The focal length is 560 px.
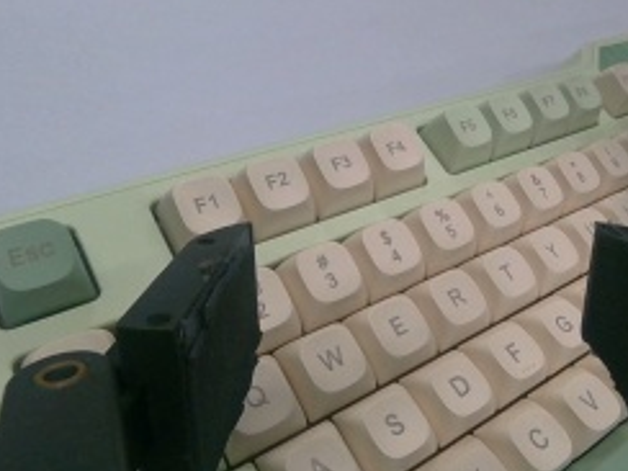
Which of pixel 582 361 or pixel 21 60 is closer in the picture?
pixel 582 361

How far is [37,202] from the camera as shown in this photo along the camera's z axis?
17.4 centimetres

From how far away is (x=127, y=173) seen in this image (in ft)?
0.610

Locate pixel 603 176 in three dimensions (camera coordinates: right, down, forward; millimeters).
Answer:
(96, -20, 177)

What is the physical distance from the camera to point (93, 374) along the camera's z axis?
2.81 inches

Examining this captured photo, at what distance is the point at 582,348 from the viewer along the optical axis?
139 mm

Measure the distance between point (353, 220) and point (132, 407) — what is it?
0.090 meters

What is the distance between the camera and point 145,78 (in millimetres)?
214

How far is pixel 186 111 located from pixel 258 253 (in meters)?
0.090

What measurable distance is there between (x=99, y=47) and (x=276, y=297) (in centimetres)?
14.5

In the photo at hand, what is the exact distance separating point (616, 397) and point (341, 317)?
71 mm

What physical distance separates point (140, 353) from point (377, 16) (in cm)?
23.7

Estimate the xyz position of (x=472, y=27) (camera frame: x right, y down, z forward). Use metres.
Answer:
(0.081, -0.106, 0.280)

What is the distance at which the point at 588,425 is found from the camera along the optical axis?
12.4 cm

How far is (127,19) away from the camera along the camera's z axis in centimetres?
23.3

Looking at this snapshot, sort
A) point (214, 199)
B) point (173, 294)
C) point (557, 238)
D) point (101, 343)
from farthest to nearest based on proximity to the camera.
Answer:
point (557, 238)
point (214, 199)
point (101, 343)
point (173, 294)

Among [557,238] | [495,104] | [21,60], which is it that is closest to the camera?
[557,238]

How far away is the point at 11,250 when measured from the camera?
117mm

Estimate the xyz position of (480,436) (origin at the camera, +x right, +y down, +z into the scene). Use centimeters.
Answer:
(3.8, 4.6, 12.3)

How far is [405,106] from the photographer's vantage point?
232 mm

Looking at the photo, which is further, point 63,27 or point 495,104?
point 63,27

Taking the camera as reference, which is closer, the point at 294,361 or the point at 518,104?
the point at 294,361
